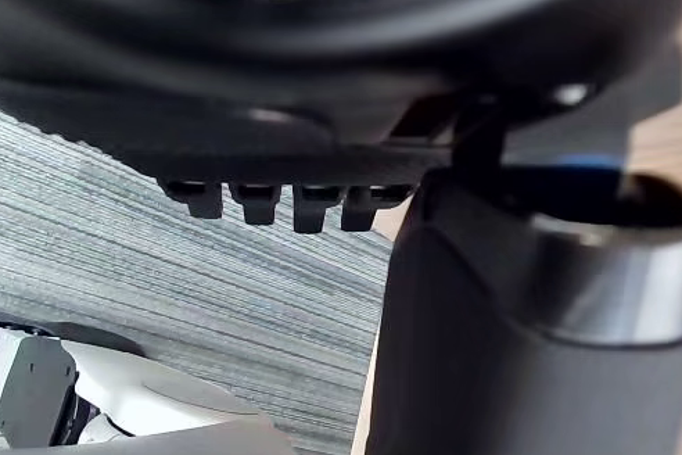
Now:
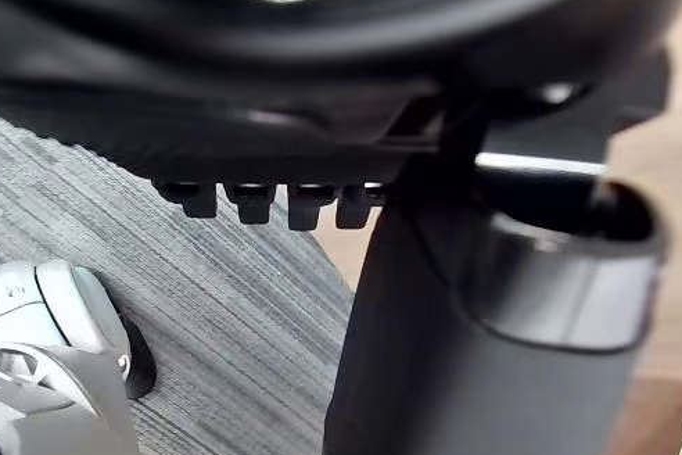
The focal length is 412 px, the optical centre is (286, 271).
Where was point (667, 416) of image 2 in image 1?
out of view
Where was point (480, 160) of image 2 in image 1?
moved
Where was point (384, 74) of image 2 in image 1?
on the gripper
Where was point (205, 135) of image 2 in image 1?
on the gripper
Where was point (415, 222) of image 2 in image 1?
on the gripper
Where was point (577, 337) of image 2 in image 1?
moved
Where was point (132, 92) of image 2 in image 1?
on the gripper
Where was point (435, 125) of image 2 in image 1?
on the gripper
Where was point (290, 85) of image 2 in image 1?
on the gripper
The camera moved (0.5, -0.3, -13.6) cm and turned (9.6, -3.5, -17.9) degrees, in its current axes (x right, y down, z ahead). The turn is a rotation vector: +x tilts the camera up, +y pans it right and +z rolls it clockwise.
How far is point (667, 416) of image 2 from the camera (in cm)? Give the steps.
Same point in image 1: out of view, so can't triangulate
Depth ≈ 40.4 cm
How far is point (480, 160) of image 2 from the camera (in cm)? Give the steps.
Same point in image 1: it moved, so can't triangulate
Depth ≈ 4.8 cm
